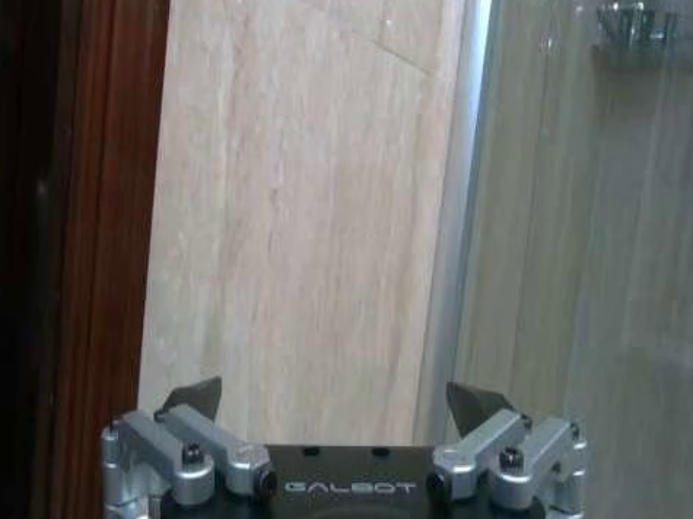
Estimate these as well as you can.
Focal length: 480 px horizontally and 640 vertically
### the spot at (556,159) vs the spot at (137,296), which is further away
the spot at (556,159)

### From where the camera stands, is the spot at (362,111) or the spot at (463,149) closer?
the spot at (362,111)

### What's the distance between the spot at (622,150) and the spot at (137,296)? A rough figure will do.
0.64 metres

